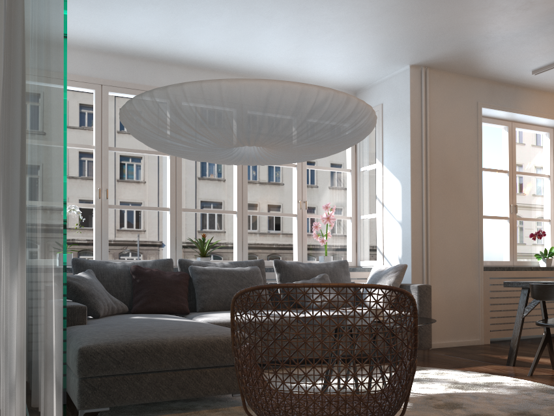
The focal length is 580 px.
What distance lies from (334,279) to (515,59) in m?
2.73

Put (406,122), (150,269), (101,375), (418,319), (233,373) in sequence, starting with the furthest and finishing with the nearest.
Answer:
(406,122), (150,269), (418,319), (233,373), (101,375)

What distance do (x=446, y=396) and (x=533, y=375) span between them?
1129 millimetres

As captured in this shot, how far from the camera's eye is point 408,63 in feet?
18.8

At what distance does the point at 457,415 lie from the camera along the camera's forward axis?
114 inches

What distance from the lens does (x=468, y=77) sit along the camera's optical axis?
613 centimetres

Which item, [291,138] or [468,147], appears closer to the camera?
[291,138]

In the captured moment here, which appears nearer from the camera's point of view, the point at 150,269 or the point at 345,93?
the point at 345,93

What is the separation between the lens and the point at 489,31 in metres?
5.02

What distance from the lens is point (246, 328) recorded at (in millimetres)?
2032

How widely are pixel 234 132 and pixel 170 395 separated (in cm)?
138

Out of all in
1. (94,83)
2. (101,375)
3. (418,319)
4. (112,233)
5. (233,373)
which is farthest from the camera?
(112,233)

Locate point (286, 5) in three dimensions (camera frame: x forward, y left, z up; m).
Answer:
(4.56, -0.07, 1.53)

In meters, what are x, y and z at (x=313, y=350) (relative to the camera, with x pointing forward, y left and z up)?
(1.94, -0.13, -0.49)

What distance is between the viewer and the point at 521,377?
13.1ft

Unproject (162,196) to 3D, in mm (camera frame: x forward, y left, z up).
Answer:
(58469, 11477, 1064)

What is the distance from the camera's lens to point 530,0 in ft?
14.6

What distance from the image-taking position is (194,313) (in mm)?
4575

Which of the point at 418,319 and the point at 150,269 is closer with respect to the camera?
the point at 418,319

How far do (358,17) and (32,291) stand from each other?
3.33 metres

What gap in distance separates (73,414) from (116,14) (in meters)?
3.12

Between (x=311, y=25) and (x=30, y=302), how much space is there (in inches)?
127

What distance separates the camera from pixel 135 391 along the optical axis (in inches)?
111
